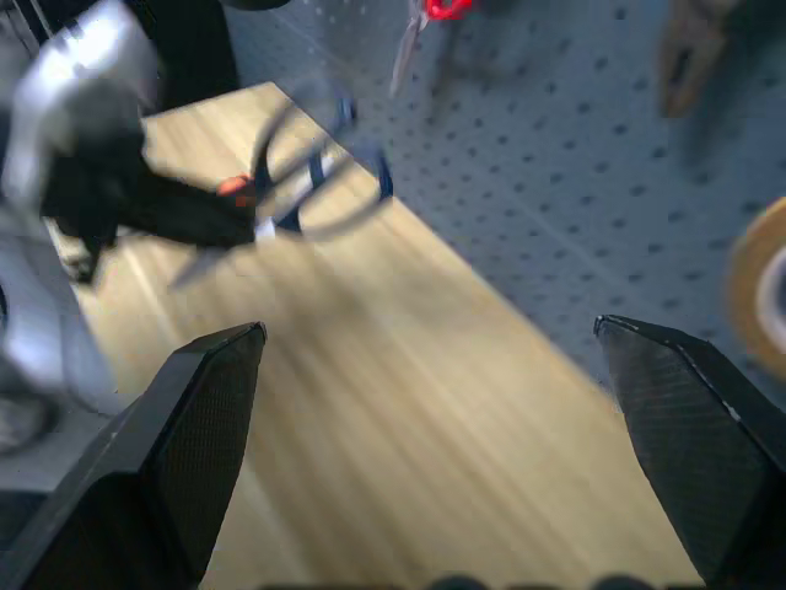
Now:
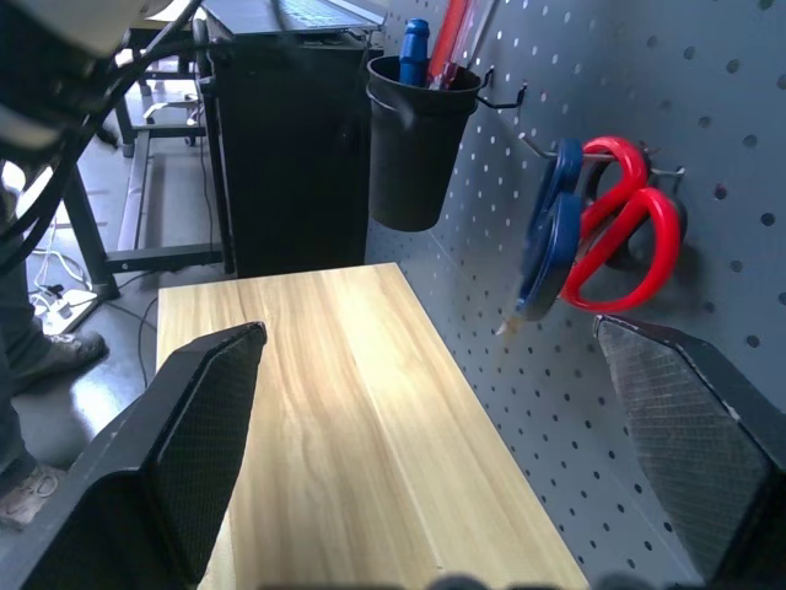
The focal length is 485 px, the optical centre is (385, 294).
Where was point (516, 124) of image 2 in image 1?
out of view
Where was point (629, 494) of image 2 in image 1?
[516, 196]
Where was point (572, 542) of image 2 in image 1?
[483, 265]
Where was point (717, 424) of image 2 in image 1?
on the gripper
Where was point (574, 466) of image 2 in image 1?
[471, 197]
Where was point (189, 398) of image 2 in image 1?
on the gripper
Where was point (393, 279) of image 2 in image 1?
[274, 97]
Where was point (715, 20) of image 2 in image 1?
out of view
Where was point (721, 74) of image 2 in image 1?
out of view
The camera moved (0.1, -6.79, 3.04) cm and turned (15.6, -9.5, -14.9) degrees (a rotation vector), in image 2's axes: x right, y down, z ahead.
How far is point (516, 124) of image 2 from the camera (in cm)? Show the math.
Match in image 1: out of view, so can't triangulate
Depth ≈ 34.9 cm
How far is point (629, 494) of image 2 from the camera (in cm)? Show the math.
Match in image 1: (516, 196)
Lens distortion: small
With the camera's turn undone = (516, 196) rotated by (-15.6, 9.5, 14.9) degrees = (610, 376)
Parallax in y = 376 - 494 = -118 px
Pixels from centre = 376 - 294 = 82 px
Depth = (focal length · move down - pixels from centre · move ahead) / parallax = (485 · (-6.79) - 82 · 3.04) / (-118) = (-3293.15 - 249.28) / (-118) = -3542.43 / (-118) = 30.0 cm
